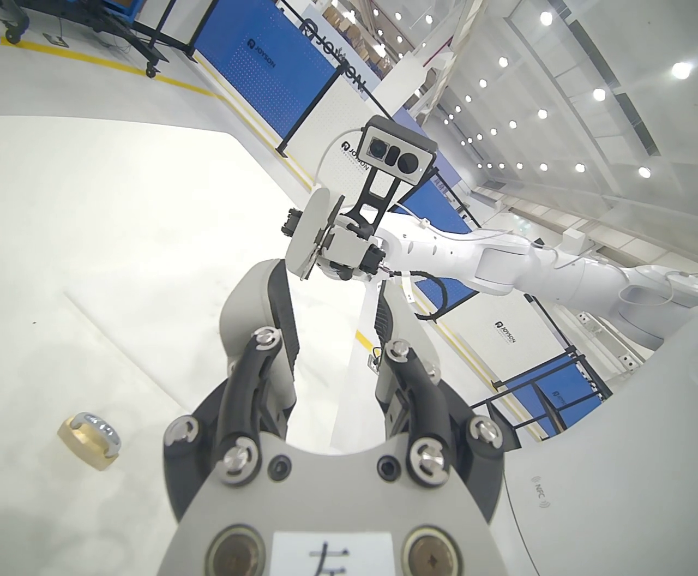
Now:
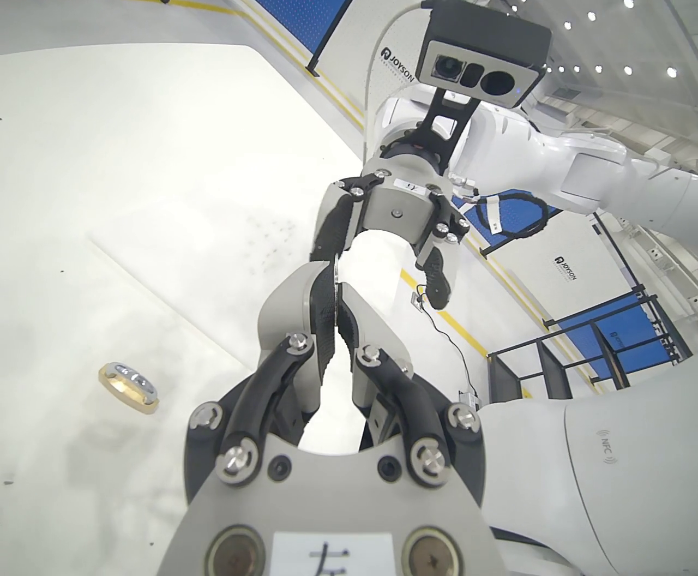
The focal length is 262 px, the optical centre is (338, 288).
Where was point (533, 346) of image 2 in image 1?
[484, 406]
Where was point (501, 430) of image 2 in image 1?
hidden
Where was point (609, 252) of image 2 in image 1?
[541, 318]
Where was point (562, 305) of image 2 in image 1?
[506, 367]
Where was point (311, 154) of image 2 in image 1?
[278, 227]
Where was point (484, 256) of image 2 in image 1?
[434, 320]
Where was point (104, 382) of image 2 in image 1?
[64, 434]
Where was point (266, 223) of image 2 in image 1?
[233, 287]
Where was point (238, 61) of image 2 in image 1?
[218, 146]
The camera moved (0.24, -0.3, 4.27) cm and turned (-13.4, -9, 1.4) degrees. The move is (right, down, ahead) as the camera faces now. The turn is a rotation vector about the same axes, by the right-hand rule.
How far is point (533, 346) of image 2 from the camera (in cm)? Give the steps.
Same point in image 1: (484, 406)
Lens distortion: small
Without the rotation = (484, 406) rotated by (13.4, 9, -1.4) degrees = (532, 342)
Parallax in y = 342 - 346 = -4 px, too small to triangulate
Estimated depth ~ 282.9 cm
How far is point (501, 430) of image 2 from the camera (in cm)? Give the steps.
Same point in image 1: hidden, so can't triangulate
Estimated depth ~ 36.9 cm
